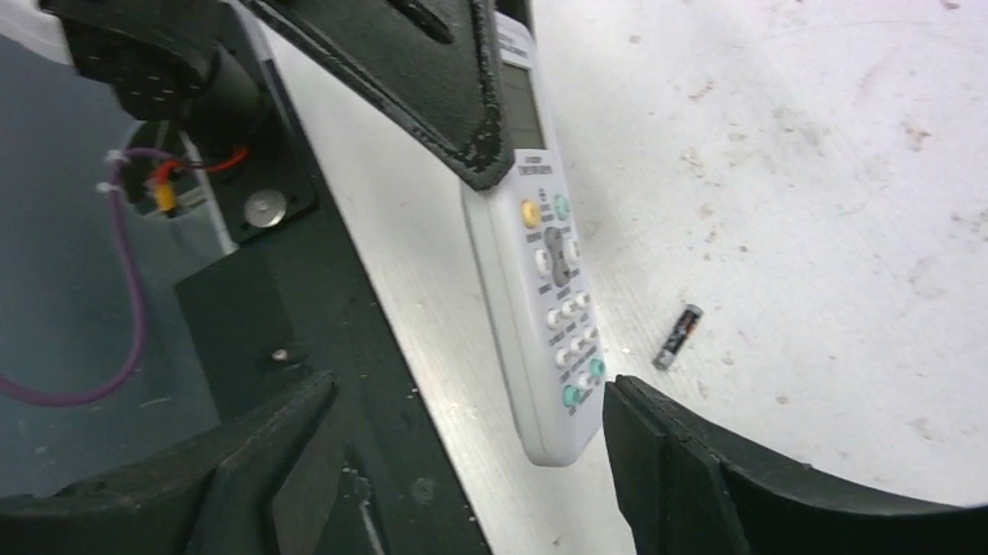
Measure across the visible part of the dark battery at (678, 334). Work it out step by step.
Physical span ≈ 4.5 cm
Edge pixels: (657, 368), (697, 306)
Span in the image = √((697 - 657)² + (368 - 306)²) = 74 px
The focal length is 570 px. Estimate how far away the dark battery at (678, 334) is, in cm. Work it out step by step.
Depth = focal length × physical span / span in the image = 570 × 4.5 / 74 = 34.7 cm
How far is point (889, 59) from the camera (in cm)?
36.2
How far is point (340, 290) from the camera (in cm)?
39.1
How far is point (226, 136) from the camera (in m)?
0.402
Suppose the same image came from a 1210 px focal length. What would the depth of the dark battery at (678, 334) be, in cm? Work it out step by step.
Depth = focal length × physical span / span in the image = 1210 × 4.5 / 74 = 73.6 cm
